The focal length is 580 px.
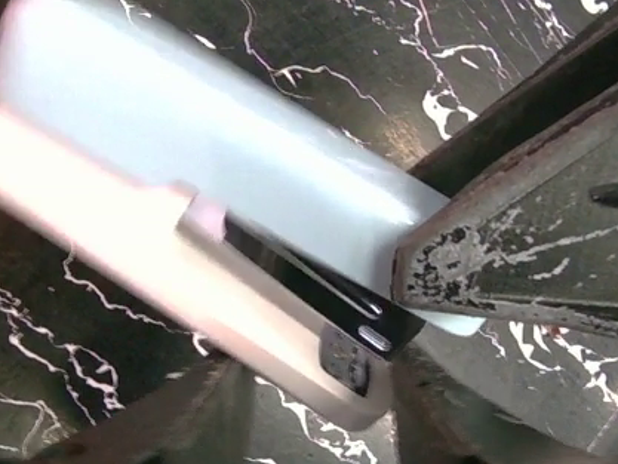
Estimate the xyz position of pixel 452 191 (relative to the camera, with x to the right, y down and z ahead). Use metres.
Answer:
(0.030, -0.008, 0.121)

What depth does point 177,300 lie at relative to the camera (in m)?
0.111

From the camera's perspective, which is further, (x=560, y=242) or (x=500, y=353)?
(x=500, y=353)

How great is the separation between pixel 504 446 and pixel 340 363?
4.8 cm

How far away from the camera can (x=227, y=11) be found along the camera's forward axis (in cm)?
28.4

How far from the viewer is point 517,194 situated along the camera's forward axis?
9.1 cm

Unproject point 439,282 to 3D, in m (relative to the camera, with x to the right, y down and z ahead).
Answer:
(0.022, 0.009, 0.098)

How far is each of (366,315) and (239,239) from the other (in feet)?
0.101

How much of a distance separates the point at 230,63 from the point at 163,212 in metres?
0.190

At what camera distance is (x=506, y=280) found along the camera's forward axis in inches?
3.78

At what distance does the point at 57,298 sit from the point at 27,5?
169 millimetres

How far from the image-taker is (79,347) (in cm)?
24.3

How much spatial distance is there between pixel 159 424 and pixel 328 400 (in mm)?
45

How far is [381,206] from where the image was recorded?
0.338 ft

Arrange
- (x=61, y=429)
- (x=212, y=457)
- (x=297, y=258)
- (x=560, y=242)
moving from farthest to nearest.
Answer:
(x=61, y=429) > (x=297, y=258) > (x=560, y=242) > (x=212, y=457)

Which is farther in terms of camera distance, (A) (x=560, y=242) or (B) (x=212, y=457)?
(A) (x=560, y=242)

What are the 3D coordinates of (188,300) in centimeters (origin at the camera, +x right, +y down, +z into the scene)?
(-2.3, 1.3, 11.1)

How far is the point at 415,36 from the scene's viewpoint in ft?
1.017

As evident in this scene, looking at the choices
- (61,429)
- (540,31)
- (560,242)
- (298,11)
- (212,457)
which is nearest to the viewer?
(212,457)

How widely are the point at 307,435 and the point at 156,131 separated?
0.197 meters

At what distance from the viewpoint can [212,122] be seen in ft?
0.334

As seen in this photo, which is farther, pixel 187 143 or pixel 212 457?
pixel 187 143

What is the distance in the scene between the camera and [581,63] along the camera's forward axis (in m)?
0.110
